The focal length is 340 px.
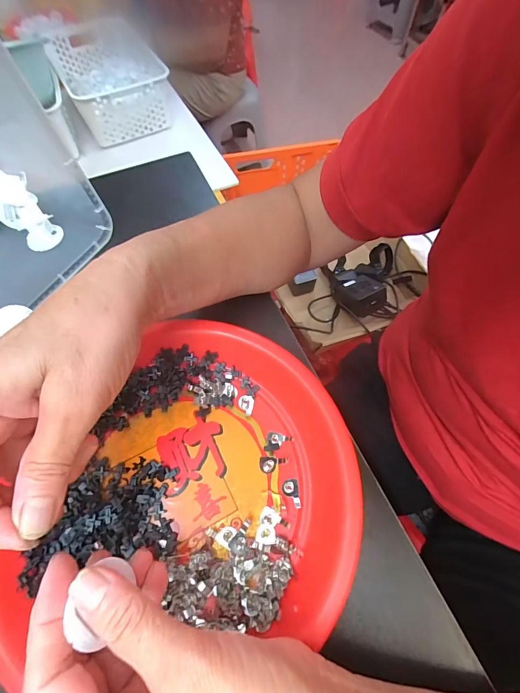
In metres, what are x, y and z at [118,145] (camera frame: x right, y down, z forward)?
(-0.326, -0.464, 0.796)

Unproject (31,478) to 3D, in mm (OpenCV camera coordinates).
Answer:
(-97, 56, 146)

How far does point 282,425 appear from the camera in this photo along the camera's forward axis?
252 millimetres

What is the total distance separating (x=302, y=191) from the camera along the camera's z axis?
0.305 metres

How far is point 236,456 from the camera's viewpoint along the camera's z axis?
0.793ft

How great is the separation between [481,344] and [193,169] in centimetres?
33.5

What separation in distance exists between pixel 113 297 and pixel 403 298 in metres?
0.717

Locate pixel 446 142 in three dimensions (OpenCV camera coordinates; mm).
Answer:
(108, -117, 198)

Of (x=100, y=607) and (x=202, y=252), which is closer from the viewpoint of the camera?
(x=100, y=607)

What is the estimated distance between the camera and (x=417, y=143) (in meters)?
0.207

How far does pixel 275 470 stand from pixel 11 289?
0.276m

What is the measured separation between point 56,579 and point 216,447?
4.55 inches

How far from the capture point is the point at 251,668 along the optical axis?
12.9 centimetres

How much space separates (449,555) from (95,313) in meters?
0.396

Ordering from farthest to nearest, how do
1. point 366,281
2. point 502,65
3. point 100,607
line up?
point 366,281
point 502,65
point 100,607

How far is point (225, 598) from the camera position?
0.201 metres

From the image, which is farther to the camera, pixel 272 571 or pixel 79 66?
pixel 79 66

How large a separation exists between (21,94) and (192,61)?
1.469 meters

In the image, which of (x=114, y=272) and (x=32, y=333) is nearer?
(x=32, y=333)

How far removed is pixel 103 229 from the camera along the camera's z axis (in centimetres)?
32.9

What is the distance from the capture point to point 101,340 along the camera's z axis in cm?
15.1

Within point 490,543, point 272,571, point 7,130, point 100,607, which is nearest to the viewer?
point 100,607

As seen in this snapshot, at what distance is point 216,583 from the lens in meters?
0.206
